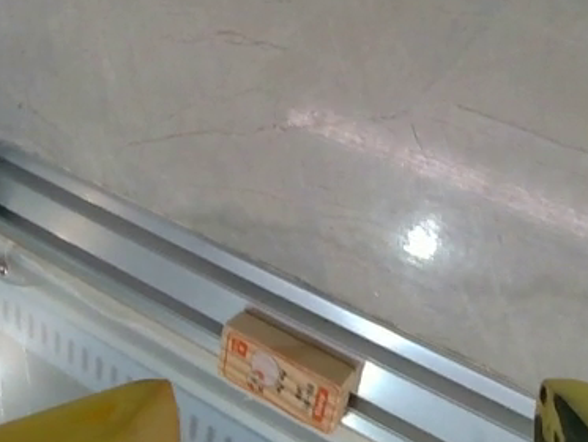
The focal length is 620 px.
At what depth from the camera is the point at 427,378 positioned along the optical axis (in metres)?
0.244

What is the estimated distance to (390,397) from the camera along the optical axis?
258mm

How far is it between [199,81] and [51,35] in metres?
0.088

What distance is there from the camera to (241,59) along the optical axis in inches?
9.48

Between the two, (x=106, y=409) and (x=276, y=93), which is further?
(x=276, y=93)

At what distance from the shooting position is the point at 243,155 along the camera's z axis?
25.7 cm

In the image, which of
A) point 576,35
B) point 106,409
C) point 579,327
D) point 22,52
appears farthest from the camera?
point 22,52

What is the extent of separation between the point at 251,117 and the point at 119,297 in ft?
0.450

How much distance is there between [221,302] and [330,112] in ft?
0.363

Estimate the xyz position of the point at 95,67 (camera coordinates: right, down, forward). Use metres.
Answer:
(-0.090, -0.070, 0.284)

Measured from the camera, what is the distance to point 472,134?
0.203 meters

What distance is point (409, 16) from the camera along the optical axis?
0.200 metres

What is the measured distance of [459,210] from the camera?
21.4 centimetres

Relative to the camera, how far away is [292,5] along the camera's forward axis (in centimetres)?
22.1

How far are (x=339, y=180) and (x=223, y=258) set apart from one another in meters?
0.074

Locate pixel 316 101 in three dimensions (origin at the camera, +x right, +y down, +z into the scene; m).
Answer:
(0.009, -0.045, 0.230)

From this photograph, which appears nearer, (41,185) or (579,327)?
(579,327)

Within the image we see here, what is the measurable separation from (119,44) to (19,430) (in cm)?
22.3

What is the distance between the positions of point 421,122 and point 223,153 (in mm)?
90

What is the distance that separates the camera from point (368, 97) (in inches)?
8.58

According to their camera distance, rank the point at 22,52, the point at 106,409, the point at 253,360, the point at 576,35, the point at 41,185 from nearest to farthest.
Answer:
the point at 106,409
the point at 576,35
the point at 253,360
the point at 22,52
the point at 41,185

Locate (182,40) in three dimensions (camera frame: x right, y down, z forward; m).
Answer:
(-0.045, -0.074, 0.253)

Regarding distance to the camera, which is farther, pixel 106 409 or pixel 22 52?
pixel 22 52
